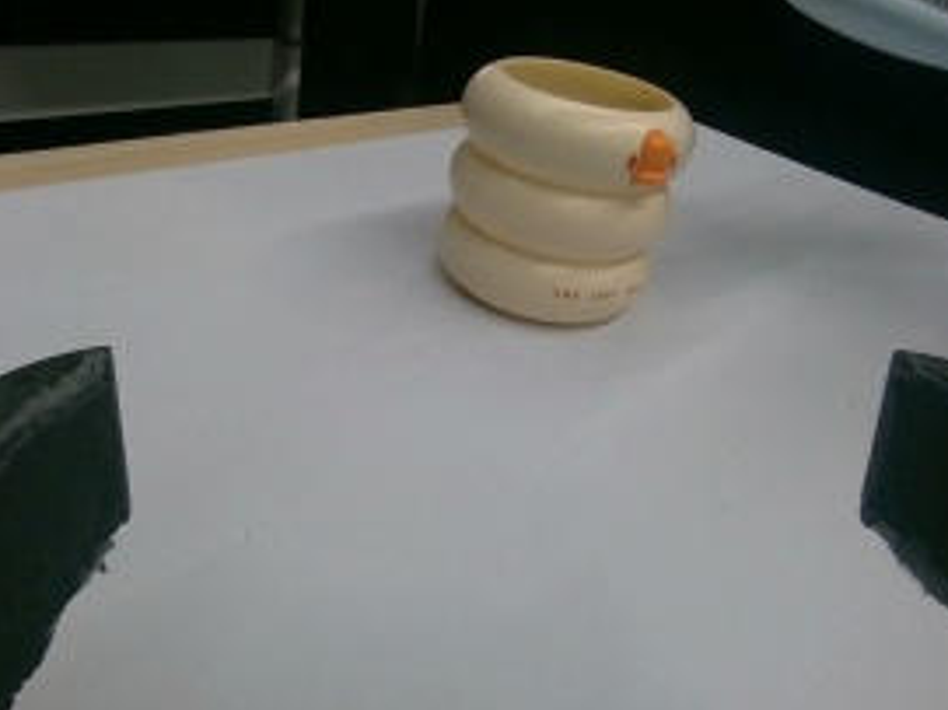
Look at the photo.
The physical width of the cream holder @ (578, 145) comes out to 9.5 centimeters.
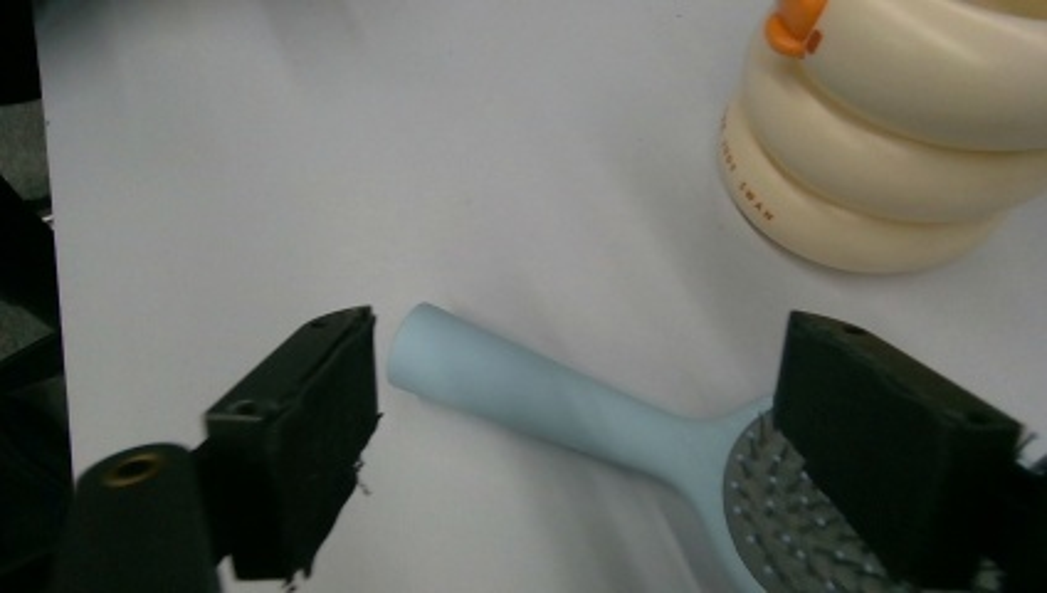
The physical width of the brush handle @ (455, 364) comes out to 2.5 centimeters.
